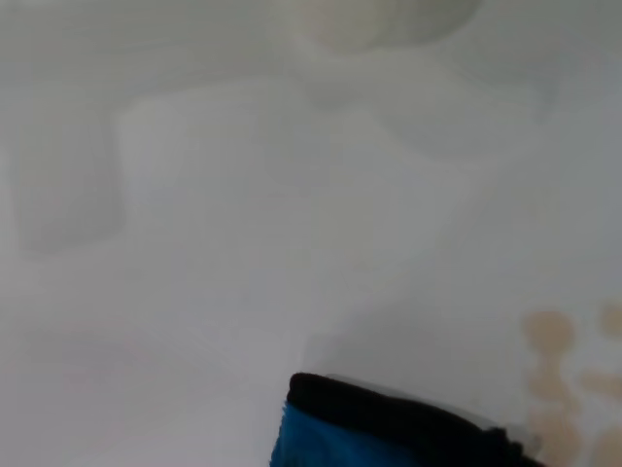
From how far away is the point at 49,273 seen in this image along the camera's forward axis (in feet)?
0.770

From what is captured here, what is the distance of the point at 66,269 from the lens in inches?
9.20

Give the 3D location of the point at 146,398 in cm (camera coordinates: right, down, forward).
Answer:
(-6.2, 5.9, 21.4)

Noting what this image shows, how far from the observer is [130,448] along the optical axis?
21.0 cm

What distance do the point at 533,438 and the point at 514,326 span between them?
0.117 ft

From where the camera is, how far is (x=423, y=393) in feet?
0.650

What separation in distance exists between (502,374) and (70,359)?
0.156m

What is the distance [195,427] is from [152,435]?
0.016 meters

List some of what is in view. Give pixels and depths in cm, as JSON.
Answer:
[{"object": "tan droplets", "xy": [553, 374], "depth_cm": 19.4}]

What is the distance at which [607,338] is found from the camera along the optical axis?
0.636 feet

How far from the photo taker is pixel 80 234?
0.778 ft

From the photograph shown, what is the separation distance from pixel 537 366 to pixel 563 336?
1.3 centimetres

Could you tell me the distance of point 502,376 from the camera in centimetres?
19.6

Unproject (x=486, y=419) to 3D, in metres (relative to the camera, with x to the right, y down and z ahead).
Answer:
(0.055, 0.060, 0.193)

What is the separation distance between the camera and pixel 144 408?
0.698 feet
